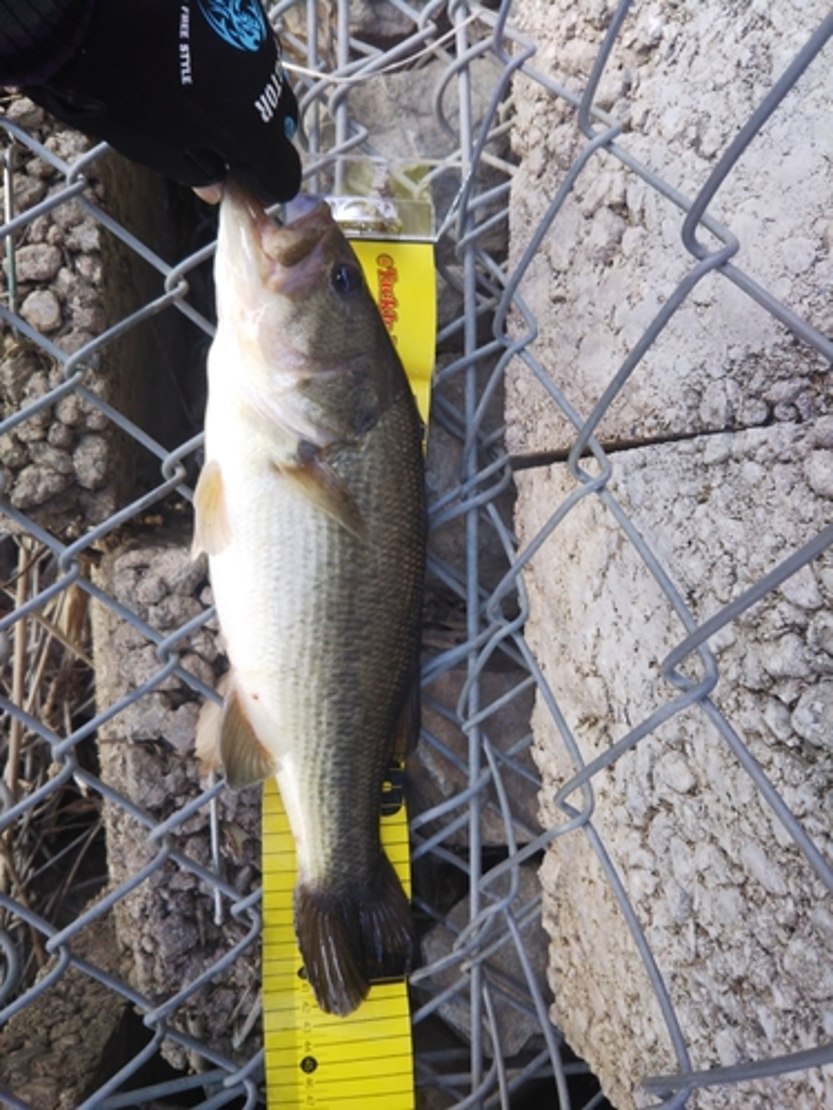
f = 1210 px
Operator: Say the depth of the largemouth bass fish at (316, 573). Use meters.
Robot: 0.469
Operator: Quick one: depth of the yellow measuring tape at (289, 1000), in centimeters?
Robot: 50.1
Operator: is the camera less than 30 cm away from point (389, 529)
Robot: no
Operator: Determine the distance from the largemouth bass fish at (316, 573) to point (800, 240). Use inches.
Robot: 8.4
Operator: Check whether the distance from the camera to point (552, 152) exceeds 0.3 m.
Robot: yes
